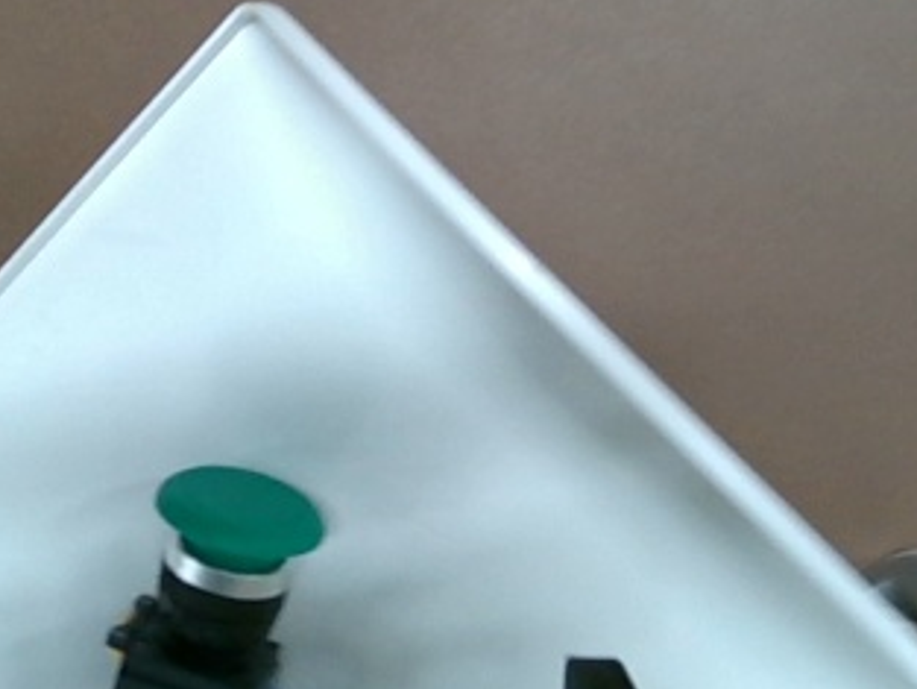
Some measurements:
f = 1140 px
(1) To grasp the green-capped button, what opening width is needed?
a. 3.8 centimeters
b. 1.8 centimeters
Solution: a
